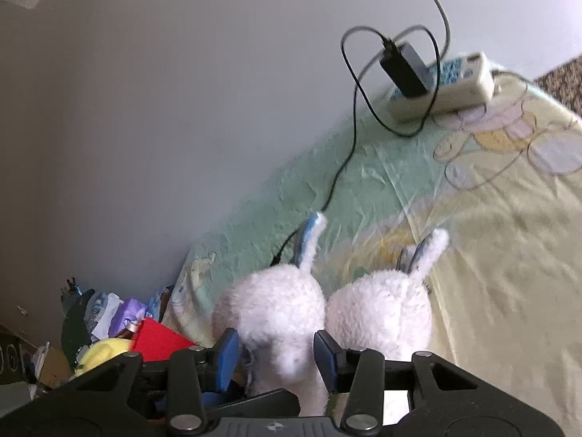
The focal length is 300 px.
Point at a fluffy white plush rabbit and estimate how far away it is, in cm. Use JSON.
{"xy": [274, 308], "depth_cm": 13.3}
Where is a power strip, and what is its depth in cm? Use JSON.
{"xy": [467, 84], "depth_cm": 25.0}
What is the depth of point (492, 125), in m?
0.234
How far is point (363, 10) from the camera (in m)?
0.337
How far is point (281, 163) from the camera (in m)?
0.571
